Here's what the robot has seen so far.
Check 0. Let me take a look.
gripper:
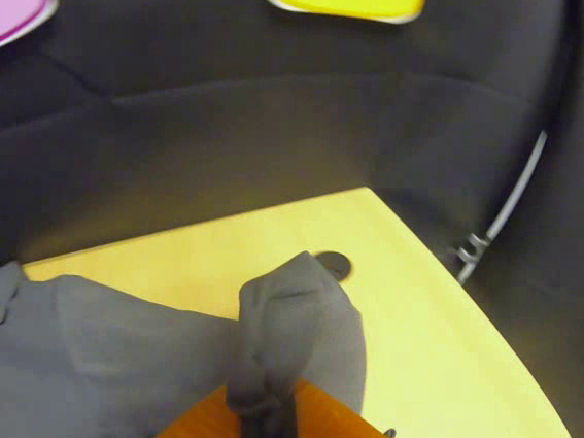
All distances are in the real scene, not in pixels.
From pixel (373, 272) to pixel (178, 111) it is 296 mm.
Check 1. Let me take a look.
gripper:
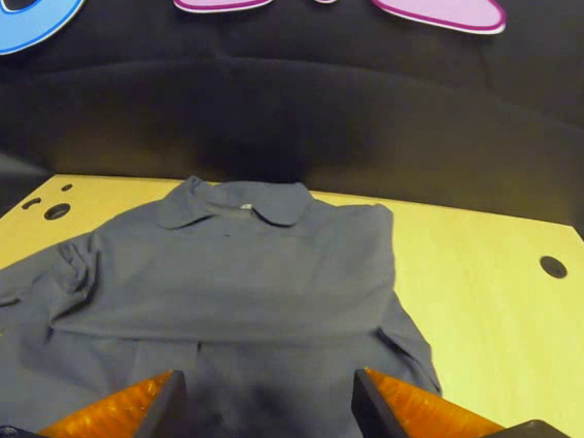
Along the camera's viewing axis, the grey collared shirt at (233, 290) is 358 mm out.
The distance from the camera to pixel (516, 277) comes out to 392 mm.
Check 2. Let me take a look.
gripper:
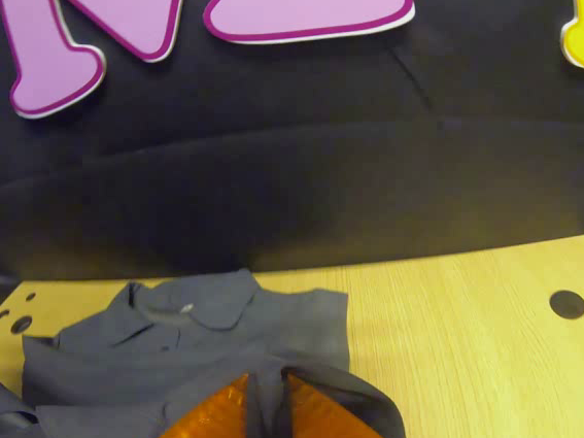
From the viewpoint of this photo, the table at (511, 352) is 268 mm away.
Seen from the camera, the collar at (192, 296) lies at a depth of 430 mm.
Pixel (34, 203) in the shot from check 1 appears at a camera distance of 535 mm.
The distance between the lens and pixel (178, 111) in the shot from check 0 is 284 mm.
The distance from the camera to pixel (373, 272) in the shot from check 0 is 387 mm.
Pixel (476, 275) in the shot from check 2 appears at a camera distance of 389 mm.
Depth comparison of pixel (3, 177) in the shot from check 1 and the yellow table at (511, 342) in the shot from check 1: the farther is pixel (3, 177) in the shot from check 1.
